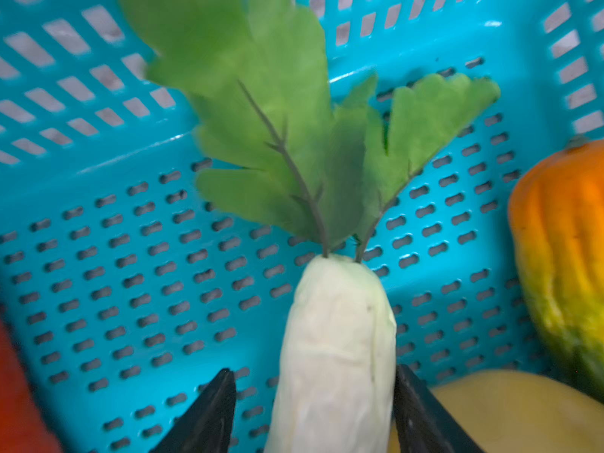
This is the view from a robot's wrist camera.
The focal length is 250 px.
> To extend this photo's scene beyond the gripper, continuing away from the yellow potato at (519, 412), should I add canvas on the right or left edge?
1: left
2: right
1
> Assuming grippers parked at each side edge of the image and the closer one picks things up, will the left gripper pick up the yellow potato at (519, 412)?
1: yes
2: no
2
